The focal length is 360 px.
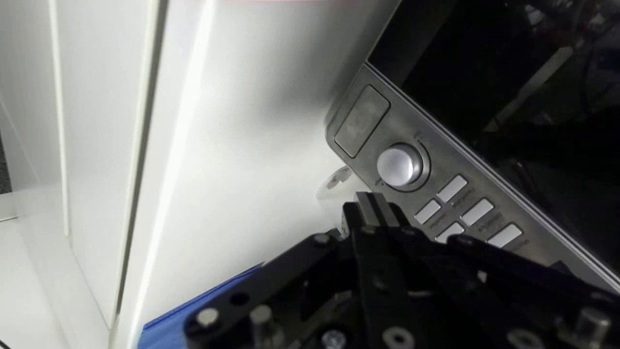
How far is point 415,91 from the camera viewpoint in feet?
0.833

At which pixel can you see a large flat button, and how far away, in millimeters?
[363, 121], 289 millimeters

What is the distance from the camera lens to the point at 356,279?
0.411ft

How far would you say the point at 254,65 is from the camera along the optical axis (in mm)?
230

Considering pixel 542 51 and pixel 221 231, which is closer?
pixel 542 51

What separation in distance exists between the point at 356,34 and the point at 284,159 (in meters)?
0.137

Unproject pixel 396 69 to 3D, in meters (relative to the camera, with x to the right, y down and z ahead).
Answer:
(0.063, -0.079, 0.261)

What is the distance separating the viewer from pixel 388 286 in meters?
0.094

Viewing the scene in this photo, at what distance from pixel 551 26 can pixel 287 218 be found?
14.68 inches

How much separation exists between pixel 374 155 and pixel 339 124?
43mm

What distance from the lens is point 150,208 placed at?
0.941 feet

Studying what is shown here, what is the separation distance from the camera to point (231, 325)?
84 millimetres

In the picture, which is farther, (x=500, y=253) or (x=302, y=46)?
(x=302, y=46)

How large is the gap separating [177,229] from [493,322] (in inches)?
11.47

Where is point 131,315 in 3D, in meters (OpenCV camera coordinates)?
(-0.212, 0.165, 0.420)

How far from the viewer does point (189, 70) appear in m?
0.202

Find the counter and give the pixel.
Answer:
(218, 194)

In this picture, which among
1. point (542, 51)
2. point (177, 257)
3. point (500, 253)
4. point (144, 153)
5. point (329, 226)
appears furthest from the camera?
point (329, 226)

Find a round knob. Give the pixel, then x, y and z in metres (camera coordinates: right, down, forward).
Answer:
[399, 166], at (0.066, -0.007, 0.264)

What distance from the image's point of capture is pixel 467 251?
120 mm
